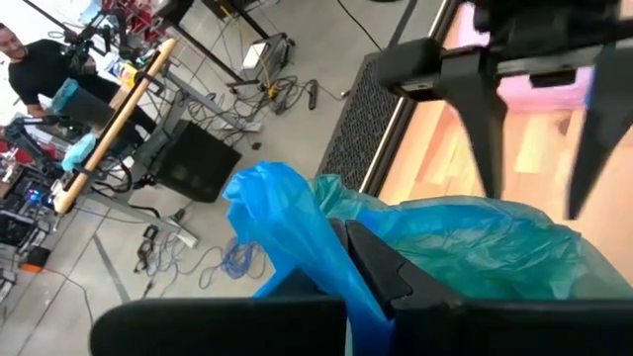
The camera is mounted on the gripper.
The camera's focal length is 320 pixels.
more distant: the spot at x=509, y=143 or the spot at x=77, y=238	The spot at x=77, y=238.
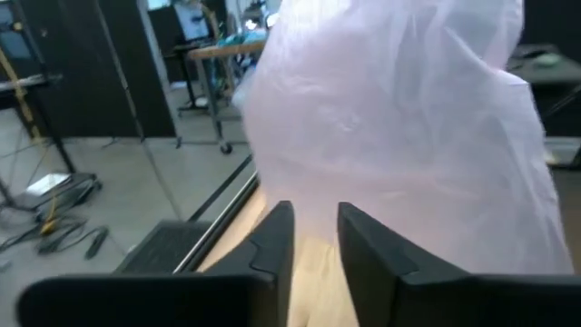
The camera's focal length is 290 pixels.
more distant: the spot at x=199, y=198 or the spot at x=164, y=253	The spot at x=199, y=198.
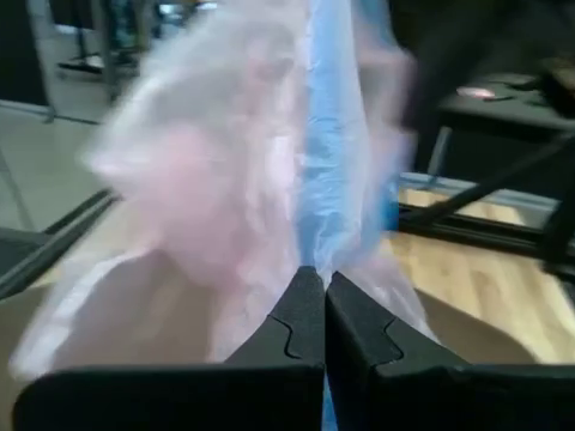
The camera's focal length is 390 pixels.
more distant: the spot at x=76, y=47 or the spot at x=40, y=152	The spot at x=76, y=47.
